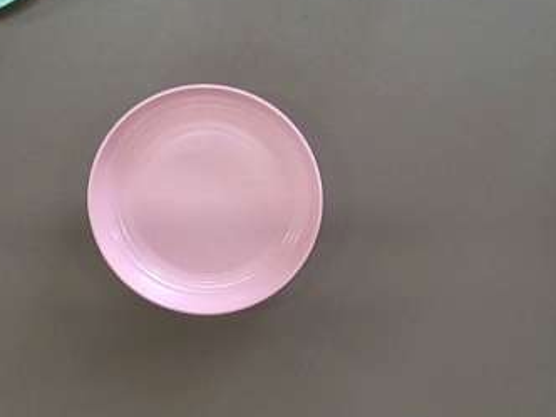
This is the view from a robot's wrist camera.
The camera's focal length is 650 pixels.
From this photo, how wide is the pink plate at pixel (205, 190) (inches)? Leave out the unit. -> 7.7
Estimate how far from the lens the pink plate at pixel (205, 190) is. [inches] Leave out the unit. -> 22.4
